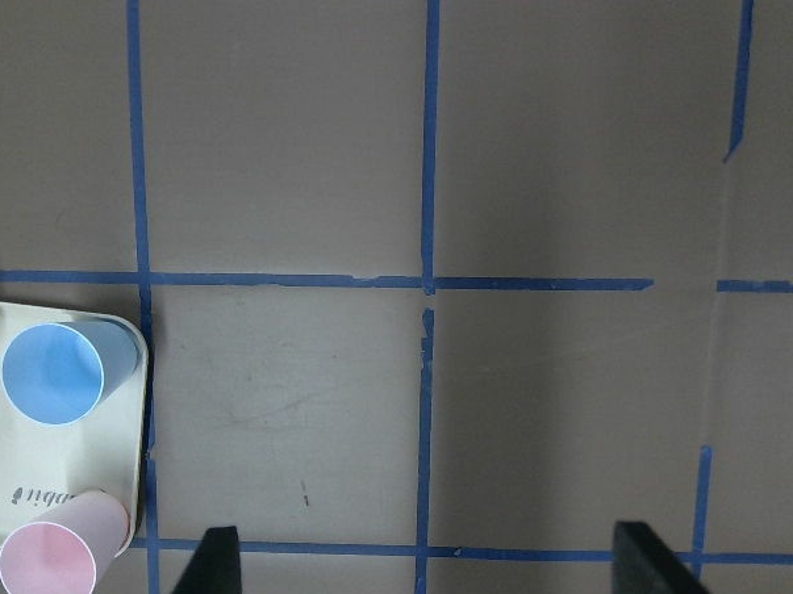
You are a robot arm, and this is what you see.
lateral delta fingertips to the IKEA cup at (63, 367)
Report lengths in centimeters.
27.3 centimeters left
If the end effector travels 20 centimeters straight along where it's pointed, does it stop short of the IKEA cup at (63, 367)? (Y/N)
Y
